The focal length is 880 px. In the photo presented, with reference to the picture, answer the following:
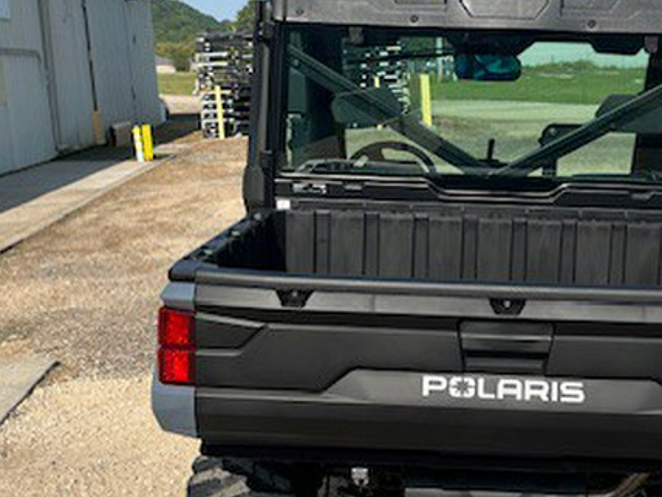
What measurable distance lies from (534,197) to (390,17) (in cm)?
94

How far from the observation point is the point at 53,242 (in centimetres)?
1101

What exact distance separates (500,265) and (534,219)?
0.24 m

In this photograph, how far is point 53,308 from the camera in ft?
26.3

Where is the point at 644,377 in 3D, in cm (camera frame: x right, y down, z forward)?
(83, 34, 228)

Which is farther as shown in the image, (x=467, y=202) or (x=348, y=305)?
(x=467, y=202)

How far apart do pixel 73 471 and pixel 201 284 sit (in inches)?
111

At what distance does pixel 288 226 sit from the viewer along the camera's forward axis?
3.76 m

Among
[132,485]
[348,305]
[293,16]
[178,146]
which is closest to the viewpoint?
[348,305]

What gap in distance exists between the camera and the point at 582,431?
91.2 inches

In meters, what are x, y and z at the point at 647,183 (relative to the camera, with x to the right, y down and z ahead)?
(1.31, -0.27, 3.52)

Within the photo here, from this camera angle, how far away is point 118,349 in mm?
6824

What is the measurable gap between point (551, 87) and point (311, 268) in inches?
50.6

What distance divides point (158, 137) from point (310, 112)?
75.9 ft

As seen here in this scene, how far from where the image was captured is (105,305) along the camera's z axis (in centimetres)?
806

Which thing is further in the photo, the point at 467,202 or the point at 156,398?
the point at 467,202

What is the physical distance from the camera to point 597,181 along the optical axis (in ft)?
11.7

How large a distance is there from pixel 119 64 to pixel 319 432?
2656 centimetres

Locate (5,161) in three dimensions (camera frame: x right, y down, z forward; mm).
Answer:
(-6297, -1726, 18314)

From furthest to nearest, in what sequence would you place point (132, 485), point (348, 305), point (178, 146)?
point (178, 146), point (132, 485), point (348, 305)

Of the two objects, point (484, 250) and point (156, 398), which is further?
point (484, 250)

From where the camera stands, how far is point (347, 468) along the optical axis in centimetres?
281

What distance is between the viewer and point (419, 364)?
2.38 metres
